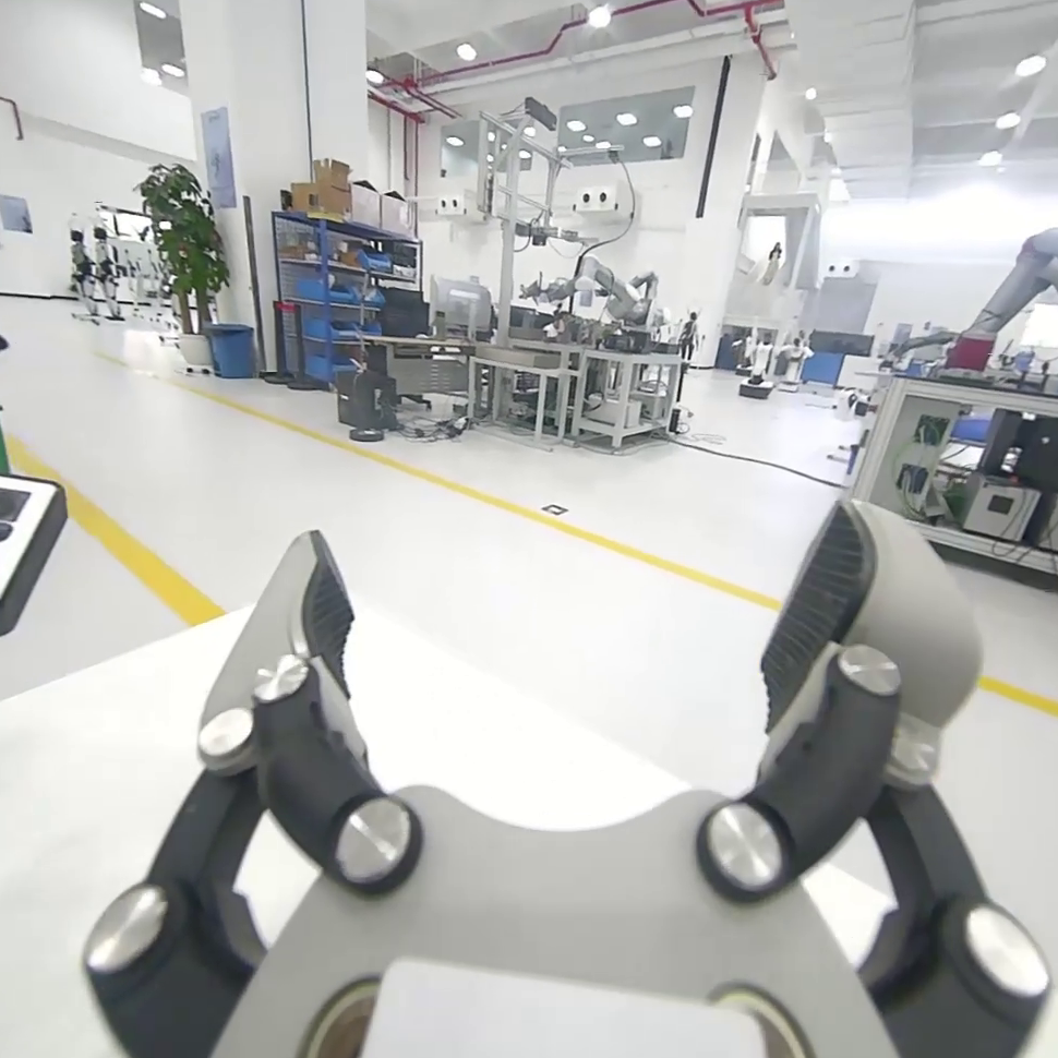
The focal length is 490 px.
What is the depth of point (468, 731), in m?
0.452
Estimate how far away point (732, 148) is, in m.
5.789
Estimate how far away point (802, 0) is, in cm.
401.6
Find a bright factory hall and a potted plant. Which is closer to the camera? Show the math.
Bright factory hall: pixel (601, 289), depth ≈ 378.6 cm
Potted plant: pixel (175, 201), depth ≈ 443.0 cm
Comparison: 378.6 < 443.0
Answer: bright factory hall
